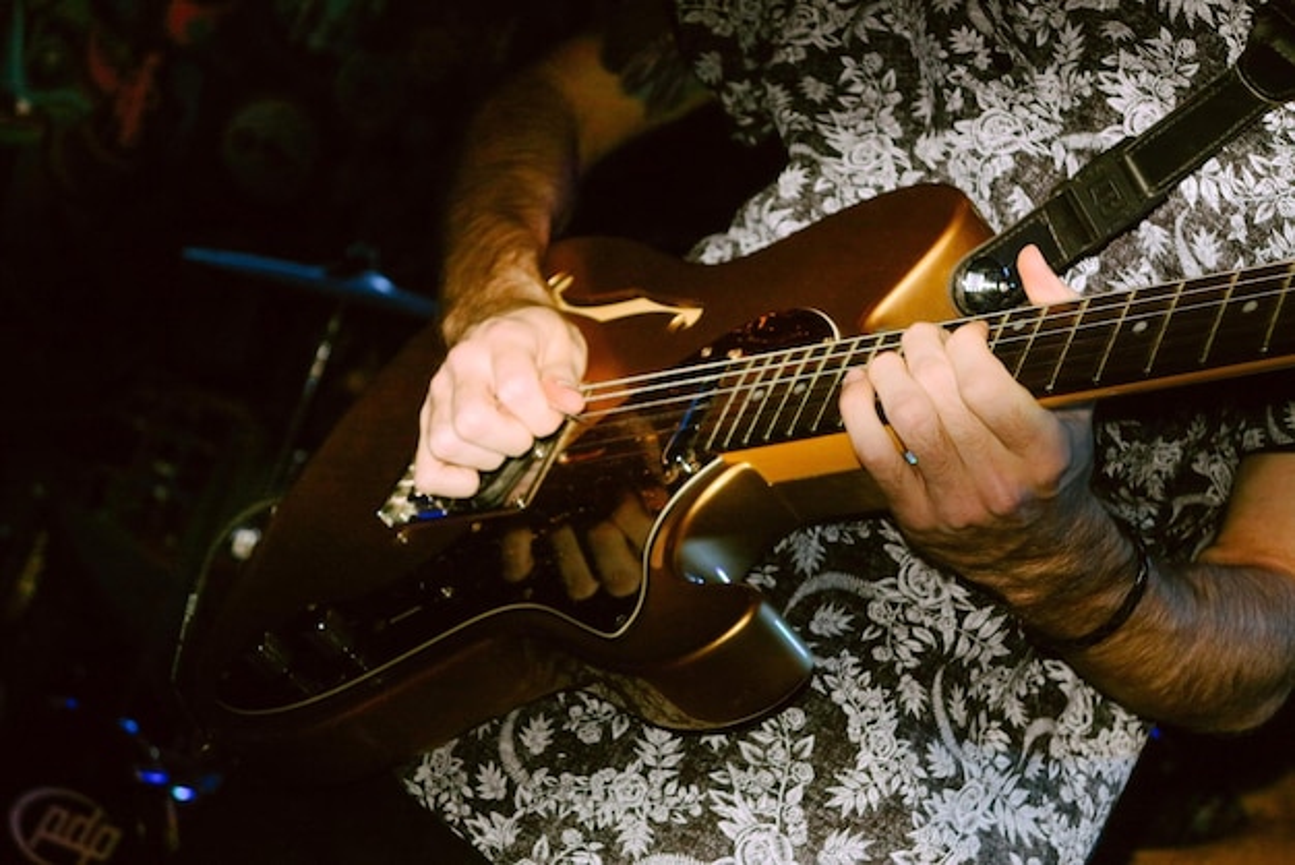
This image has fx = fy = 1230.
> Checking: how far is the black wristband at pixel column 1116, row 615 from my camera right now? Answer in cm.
Around 56.6 cm.
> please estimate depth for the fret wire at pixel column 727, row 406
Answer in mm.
Around 588 mm.
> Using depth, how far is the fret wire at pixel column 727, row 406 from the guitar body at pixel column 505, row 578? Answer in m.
Around 0.145 m.
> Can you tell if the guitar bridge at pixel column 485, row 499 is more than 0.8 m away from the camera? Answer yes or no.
No.
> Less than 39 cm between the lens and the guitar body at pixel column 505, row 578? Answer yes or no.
No.
